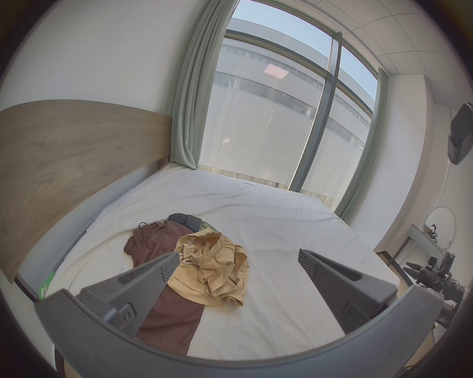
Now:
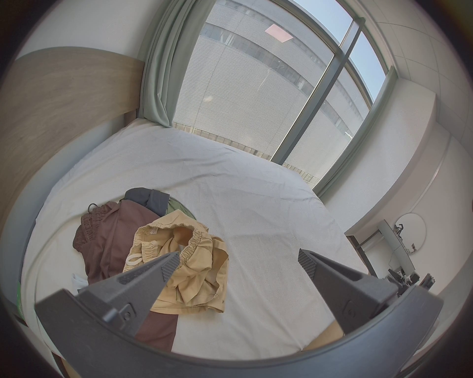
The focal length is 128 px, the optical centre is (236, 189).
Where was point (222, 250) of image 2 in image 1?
[242, 253]
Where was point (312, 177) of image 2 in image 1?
[332, 199]
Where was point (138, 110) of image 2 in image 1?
[169, 156]
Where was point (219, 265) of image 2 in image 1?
[240, 265]
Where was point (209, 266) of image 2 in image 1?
[232, 262]
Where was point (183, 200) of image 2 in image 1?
[211, 223]
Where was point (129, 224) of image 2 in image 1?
[172, 236]
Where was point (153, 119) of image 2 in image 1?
[183, 163]
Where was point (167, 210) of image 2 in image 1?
[200, 228]
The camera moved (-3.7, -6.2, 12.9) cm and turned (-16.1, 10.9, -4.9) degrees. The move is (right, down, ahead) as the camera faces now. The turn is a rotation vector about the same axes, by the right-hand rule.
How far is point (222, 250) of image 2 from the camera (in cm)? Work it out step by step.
In image 1: (242, 253)
Lens distortion: too large to triangulate
Depth ≈ 30.6 cm
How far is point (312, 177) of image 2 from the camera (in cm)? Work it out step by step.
In image 1: (332, 199)
Lens distortion: too large to triangulate
Depth ≈ 185.9 cm
